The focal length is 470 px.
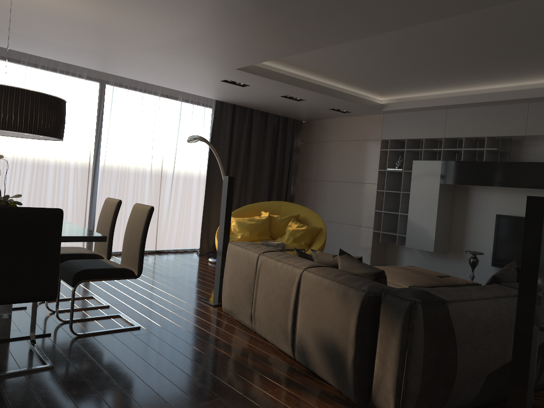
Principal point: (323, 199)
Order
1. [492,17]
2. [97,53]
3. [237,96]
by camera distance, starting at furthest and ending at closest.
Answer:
[237,96] > [97,53] > [492,17]

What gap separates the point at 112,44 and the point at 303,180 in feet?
15.2

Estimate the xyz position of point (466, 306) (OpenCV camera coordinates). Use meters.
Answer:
(0.80, 0.60, 2.63)

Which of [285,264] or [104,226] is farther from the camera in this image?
[104,226]

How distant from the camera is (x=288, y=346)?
326 centimetres

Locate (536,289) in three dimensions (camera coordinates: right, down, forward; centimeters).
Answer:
(107, 45, 234)

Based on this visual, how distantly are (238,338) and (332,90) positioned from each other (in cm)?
383

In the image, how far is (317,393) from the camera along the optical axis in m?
2.78

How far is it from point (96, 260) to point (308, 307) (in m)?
1.86

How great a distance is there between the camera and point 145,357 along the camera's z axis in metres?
3.10

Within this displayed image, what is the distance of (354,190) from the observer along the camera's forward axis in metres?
7.70

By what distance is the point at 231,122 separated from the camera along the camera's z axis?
7.88m

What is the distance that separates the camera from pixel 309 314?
9.96 ft

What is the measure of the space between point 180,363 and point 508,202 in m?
4.72

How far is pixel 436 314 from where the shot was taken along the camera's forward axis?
8.16 feet

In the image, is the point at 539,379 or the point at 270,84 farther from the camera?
the point at 270,84

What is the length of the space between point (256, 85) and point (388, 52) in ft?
6.56

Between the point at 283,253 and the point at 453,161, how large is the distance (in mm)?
3494

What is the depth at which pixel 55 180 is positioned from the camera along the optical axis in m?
6.15

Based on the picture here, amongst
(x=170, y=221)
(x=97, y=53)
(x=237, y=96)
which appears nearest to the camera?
(x=97, y=53)

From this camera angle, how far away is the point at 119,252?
6949mm

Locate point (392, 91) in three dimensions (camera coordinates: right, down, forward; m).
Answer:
(0.97, -1.51, 6.53)
